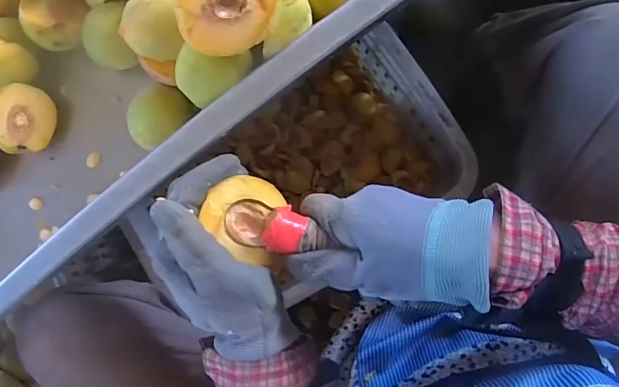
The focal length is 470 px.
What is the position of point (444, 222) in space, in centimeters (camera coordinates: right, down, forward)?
(7.7, 1.5, 25.5)

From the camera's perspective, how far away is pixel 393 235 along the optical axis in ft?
0.842

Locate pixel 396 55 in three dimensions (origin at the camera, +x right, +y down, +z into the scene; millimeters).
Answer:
(96, -143, 472)

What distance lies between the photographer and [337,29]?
289 millimetres

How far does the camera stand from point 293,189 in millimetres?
645

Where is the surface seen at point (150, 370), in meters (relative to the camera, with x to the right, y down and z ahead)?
(-0.118, 0.136, 0.326)

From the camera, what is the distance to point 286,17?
0.935ft

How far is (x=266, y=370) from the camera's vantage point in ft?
0.934

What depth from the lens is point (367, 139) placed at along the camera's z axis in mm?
583

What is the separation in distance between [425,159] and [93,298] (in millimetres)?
403

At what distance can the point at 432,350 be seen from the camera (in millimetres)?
360

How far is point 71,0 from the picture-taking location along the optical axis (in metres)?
0.320

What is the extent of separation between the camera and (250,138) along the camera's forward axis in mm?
620
